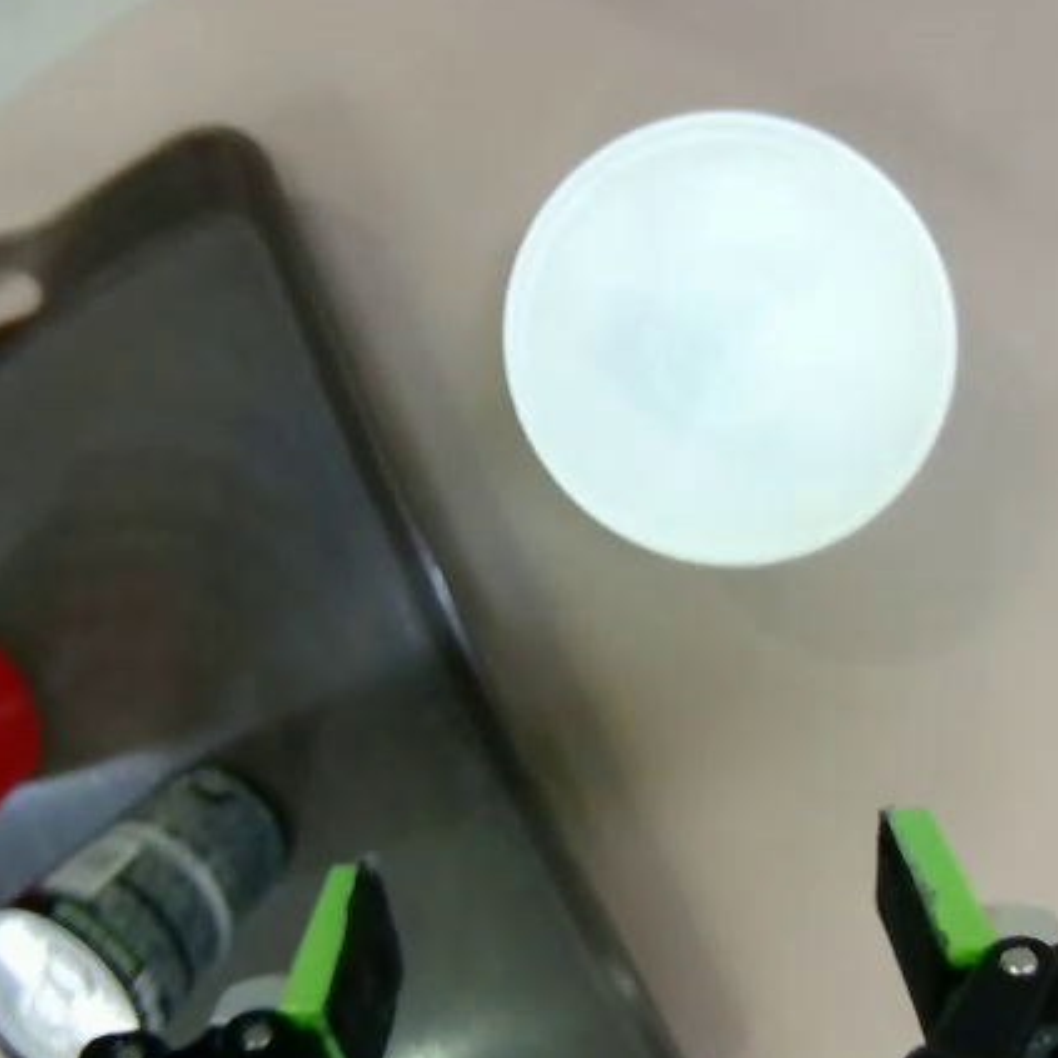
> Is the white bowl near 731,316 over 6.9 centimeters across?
Yes.
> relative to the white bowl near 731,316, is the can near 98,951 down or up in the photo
Down.
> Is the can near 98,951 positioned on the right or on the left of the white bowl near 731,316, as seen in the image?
Left.
